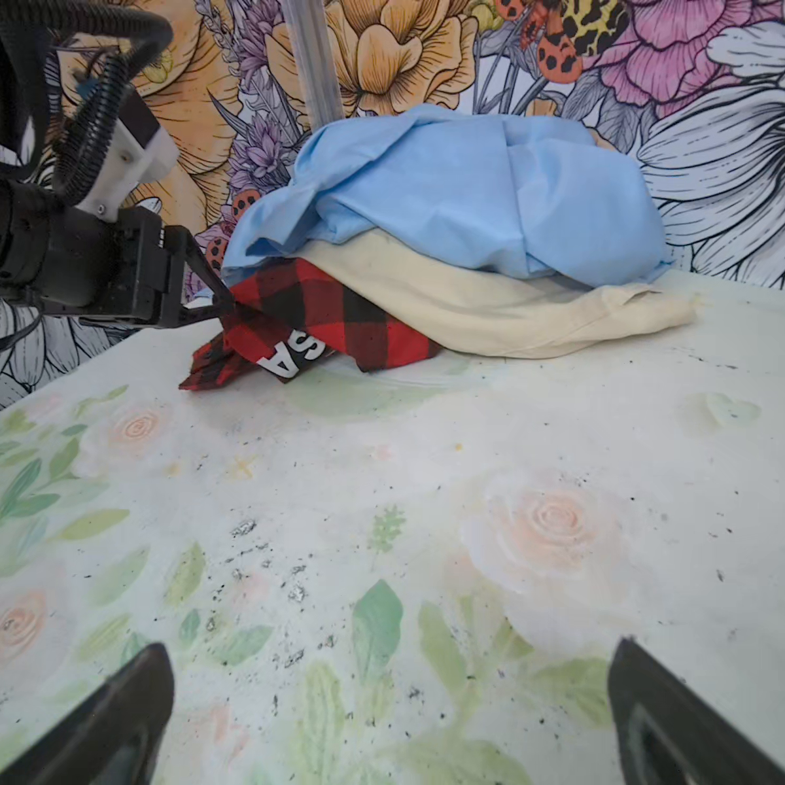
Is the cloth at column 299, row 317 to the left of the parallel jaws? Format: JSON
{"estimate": true}

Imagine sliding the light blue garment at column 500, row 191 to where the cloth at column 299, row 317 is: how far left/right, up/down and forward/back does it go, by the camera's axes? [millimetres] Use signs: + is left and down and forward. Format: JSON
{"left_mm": 180, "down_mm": 95, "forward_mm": 31}

